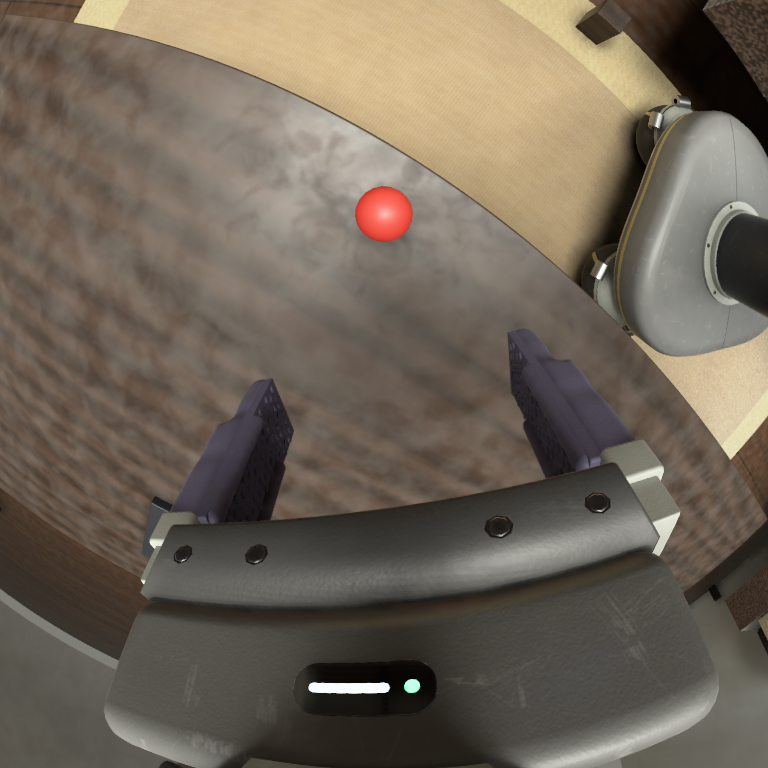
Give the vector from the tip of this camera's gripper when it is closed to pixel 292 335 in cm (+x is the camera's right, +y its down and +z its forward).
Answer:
(-8.6, -4.4, 18.3)

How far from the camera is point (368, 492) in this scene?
43.6 centimetres

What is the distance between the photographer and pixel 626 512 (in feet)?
0.170

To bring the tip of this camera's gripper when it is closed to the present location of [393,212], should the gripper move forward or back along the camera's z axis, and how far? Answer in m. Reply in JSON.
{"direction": "forward", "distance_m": 0.097}

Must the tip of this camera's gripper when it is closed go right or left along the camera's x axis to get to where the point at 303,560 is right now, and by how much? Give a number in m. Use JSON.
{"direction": "left", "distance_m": 0.018}

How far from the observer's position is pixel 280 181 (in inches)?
10.54

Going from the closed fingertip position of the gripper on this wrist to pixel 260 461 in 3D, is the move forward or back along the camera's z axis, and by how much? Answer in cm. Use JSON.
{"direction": "back", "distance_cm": 2.7}

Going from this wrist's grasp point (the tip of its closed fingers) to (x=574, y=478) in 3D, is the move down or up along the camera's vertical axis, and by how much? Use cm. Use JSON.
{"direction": "down", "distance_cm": 1.7}

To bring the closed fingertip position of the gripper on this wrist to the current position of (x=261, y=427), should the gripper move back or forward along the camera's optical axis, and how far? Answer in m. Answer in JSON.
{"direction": "back", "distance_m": 0.026}

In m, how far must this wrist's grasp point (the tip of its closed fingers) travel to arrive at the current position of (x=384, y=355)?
0.195

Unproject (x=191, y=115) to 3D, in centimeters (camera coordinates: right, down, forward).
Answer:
(-15.9, -22.2, 23.2)

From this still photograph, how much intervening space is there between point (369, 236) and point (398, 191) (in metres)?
0.040

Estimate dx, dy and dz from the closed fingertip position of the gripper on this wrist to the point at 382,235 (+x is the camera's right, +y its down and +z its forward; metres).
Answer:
(-0.005, -0.108, 0.109)

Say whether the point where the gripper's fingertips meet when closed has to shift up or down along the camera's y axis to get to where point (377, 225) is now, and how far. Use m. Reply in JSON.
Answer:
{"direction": "up", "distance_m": 0.113}

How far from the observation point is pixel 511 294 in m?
0.317

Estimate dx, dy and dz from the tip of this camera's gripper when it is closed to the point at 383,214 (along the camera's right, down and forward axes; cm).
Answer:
(-0.4, -11.9, 9.6)

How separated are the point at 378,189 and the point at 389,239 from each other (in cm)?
3.9

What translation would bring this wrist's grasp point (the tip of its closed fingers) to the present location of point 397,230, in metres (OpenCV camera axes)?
(0.006, -0.111, 0.107)

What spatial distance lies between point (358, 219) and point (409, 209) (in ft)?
0.125

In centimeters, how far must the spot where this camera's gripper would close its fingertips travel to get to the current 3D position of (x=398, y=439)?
25.0
